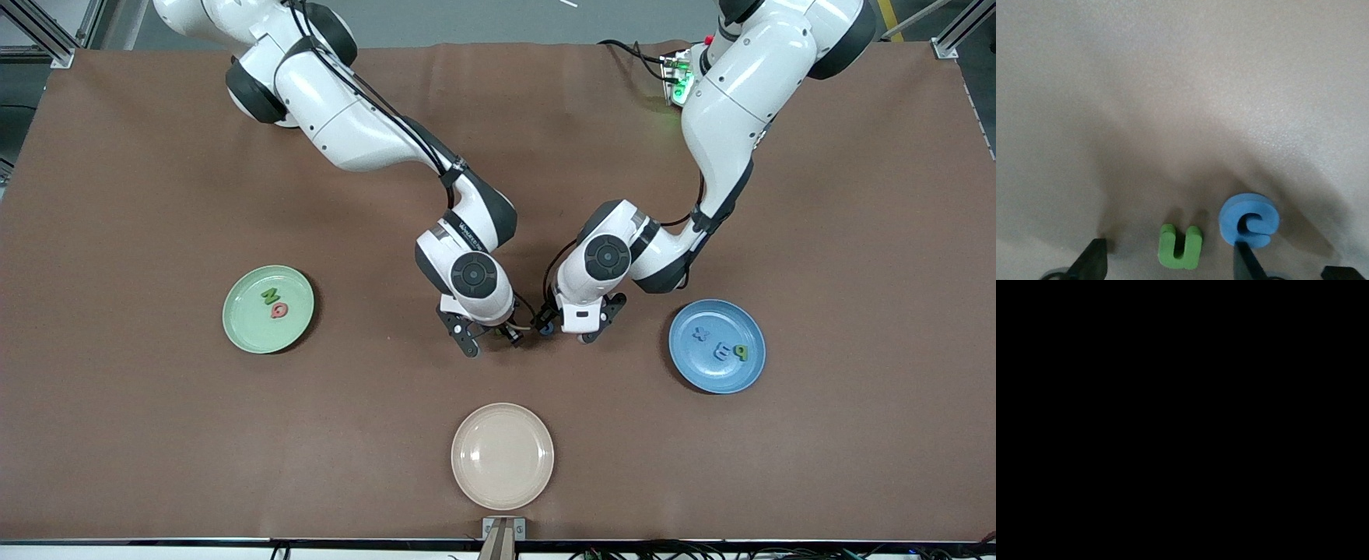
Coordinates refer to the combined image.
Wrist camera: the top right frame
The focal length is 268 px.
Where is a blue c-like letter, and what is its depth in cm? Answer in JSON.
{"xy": [1249, 220], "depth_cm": 13.6}
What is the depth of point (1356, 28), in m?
0.12
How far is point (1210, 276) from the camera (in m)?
0.16
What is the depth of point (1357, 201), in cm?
14.6
